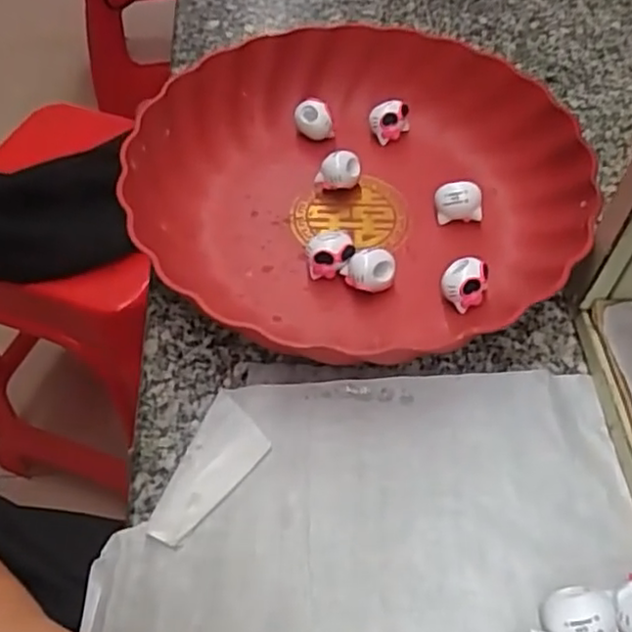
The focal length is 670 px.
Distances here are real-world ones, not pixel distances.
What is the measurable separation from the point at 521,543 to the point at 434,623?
0.051 meters

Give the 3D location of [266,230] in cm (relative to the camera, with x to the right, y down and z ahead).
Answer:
(-2.9, -5.0, 38.9)

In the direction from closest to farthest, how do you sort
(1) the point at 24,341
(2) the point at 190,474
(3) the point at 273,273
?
1. (2) the point at 190,474
2. (3) the point at 273,273
3. (1) the point at 24,341

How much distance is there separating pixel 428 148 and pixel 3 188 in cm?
49.9

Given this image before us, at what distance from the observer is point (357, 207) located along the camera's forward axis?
0.399 metres

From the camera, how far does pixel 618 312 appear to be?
0.331m

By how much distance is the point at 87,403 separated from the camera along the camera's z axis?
1.404 m

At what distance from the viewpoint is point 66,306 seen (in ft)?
2.285

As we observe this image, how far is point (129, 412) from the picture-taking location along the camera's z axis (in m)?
0.776

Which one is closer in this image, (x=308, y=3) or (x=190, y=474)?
(x=190, y=474)

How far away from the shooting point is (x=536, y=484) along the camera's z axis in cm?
29.6

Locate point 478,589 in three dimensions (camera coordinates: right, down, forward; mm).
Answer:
(65, 109, 269)

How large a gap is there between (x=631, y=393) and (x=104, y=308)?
52.1 cm

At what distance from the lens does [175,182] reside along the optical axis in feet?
1.284

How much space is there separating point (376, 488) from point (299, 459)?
0.036 m

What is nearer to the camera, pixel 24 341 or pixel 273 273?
pixel 273 273

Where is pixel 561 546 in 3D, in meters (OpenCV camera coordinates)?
(0.102, 0.096, 0.280)

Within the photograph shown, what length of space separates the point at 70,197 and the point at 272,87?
358mm

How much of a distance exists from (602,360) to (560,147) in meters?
0.129

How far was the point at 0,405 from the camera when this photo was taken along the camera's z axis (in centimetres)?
90.3

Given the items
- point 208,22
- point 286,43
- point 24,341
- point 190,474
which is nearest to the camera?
point 190,474

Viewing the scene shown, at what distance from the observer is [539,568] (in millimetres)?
274

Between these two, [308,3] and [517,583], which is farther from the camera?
[308,3]
